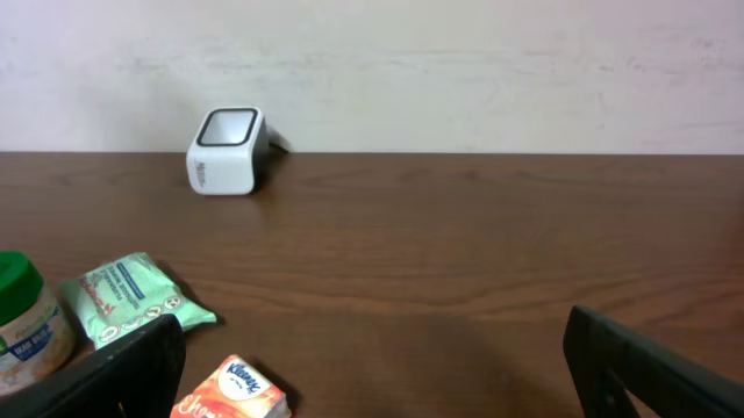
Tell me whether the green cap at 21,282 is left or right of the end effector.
left

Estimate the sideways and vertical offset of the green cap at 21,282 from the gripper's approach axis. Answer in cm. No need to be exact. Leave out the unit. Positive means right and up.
(-23, -8)

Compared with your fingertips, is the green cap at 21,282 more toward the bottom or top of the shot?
top

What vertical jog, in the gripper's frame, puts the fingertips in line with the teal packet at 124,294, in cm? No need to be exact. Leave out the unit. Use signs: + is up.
-12

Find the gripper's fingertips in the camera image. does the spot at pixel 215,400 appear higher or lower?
lower

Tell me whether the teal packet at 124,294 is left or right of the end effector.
left

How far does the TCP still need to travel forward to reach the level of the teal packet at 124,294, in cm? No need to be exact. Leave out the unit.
18

